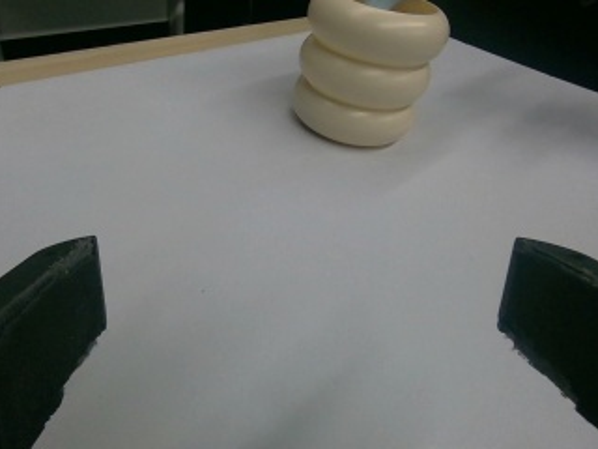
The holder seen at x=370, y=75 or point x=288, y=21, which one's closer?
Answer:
the holder seen at x=370, y=75
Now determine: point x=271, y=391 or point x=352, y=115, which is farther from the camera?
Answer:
point x=352, y=115
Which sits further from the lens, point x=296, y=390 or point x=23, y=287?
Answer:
point x=296, y=390
